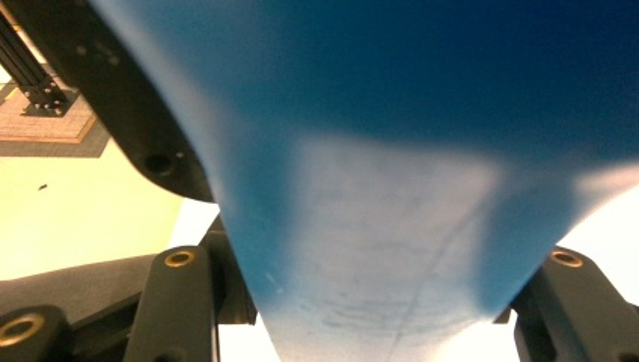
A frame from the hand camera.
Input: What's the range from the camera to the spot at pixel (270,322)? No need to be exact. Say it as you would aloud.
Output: eight centimetres
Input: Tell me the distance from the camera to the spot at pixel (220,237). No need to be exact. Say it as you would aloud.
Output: eight centimetres
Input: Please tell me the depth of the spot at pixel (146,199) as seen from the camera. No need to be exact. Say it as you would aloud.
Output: one hundred sixteen centimetres
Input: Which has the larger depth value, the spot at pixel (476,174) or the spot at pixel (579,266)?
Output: the spot at pixel (579,266)
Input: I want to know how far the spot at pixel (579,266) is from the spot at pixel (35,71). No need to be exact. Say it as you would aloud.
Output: one hundred eighty-six centimetres
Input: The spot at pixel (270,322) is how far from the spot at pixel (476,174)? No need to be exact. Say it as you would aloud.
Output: six centimetres
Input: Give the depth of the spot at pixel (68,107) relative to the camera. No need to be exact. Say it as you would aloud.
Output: one hundred forty-five centimetres
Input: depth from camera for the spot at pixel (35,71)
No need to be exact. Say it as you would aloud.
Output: one hundred thirty-seven centimetres
